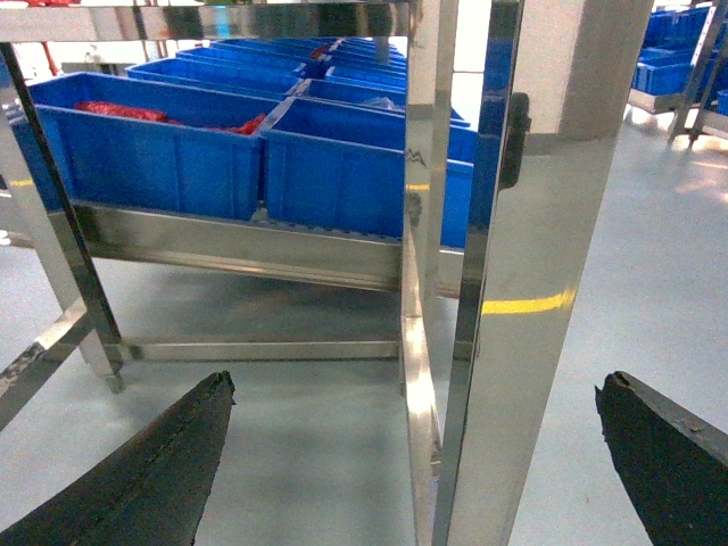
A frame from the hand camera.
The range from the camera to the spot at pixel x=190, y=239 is 834 mm.
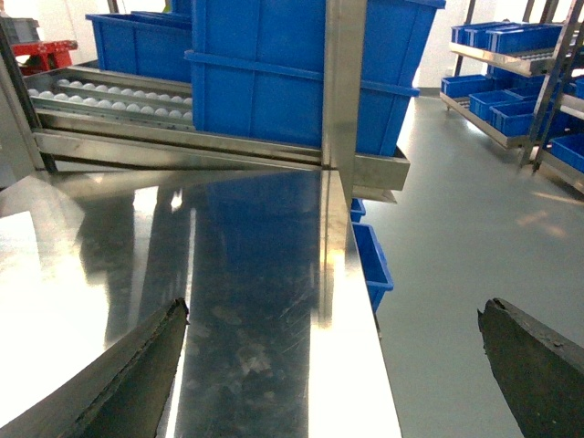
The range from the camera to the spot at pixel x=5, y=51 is 639 mm.
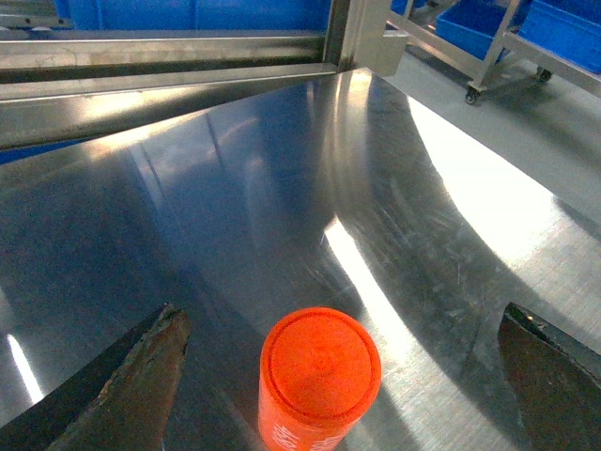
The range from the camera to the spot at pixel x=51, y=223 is 286 mm.
